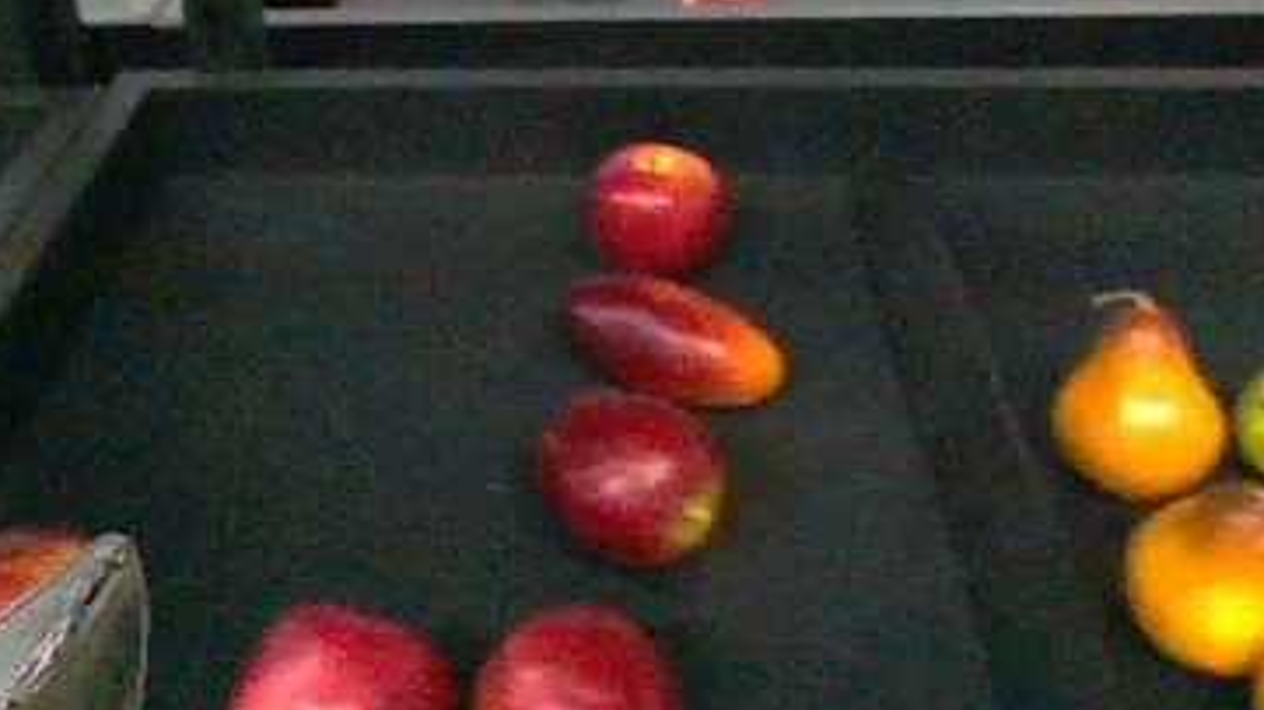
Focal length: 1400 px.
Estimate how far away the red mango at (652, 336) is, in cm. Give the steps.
Actual size ≈ 12.9 cm
Opposite edges: (562, 311), (784, 373)
Apparent size = sqrt((784 - 562)^2 + (373 - 311)^2) = 230 px
Distance = focal length * actual size / apparent size = 1400 * 12.9 / 230 = 78.5 cm
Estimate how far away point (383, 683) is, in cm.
53.4
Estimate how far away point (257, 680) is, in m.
0.54
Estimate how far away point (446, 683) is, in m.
0.56
